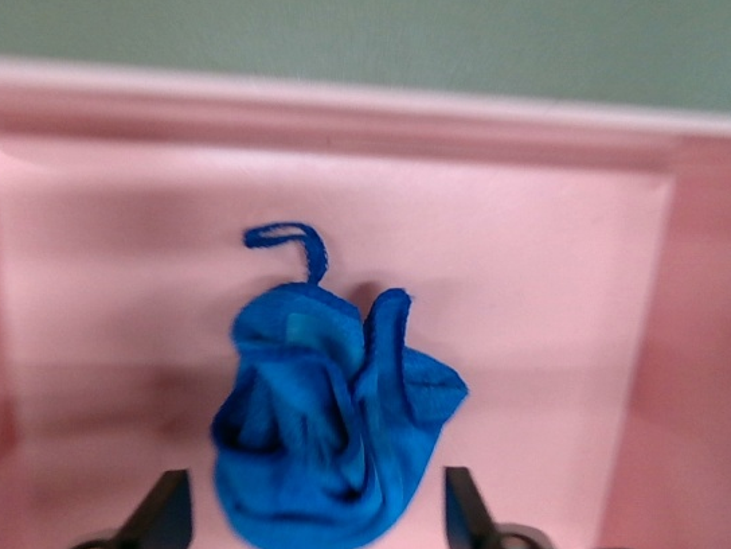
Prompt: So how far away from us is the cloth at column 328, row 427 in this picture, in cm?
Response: Estimated at 20.1 cm.

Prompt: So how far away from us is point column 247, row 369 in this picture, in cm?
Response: About 22.7 cm.

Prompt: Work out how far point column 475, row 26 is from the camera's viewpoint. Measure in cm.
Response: It's roughly 21.8 cm from the lens.

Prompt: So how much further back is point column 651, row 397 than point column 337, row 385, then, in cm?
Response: My estimate is 5.2 cm.

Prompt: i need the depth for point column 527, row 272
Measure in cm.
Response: Point column 527, row 272 sits about 24.7 cm away.

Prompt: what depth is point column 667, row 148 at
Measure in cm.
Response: Roughly 22.9 cm.

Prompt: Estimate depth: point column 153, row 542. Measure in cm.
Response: Around 12.1 cm.

